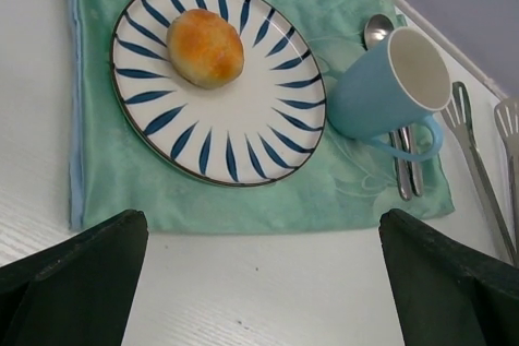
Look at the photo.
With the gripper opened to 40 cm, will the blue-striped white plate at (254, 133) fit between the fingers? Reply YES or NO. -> YES.
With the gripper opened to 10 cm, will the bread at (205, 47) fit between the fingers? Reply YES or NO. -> YES.
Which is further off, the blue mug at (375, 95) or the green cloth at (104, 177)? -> The blue mug.
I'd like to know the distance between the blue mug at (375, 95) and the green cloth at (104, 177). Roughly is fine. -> Approx. 23 cm.
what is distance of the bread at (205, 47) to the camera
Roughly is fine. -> Approx. 33 cm.
